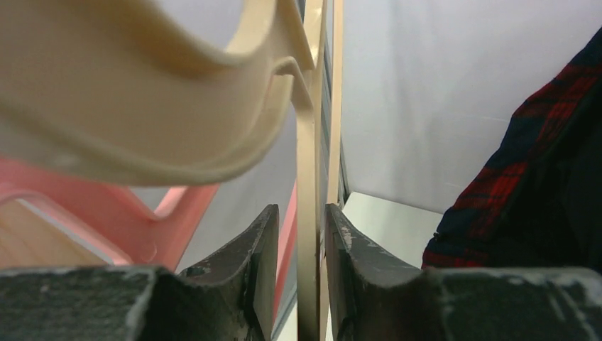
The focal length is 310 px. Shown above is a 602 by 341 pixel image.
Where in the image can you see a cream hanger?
(177,141)

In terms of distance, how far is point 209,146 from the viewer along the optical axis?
6.7cm

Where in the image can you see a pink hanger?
[106,212]

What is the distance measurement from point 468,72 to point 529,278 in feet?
1.413

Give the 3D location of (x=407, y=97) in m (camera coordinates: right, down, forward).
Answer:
(0.152, -0.111, 0.461)

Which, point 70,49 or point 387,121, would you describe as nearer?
point 70,49

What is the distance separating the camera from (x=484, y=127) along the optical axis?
17.17 inches

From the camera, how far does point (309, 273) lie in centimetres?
12.0

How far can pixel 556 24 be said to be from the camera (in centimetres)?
32.4

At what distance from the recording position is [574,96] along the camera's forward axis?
20.7 centimetres

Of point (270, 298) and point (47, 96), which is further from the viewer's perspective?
point (270, 298)

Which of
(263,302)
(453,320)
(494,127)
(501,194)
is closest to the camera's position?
(453,320)

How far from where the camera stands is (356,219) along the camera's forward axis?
637mm

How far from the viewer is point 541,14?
325 millimetres

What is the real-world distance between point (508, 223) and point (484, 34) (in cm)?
23.1

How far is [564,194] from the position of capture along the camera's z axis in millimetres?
259

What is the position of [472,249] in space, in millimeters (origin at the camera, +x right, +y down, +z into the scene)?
(149, 70, 272)

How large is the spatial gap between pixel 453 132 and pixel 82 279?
1.654 ft

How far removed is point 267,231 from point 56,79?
76mm
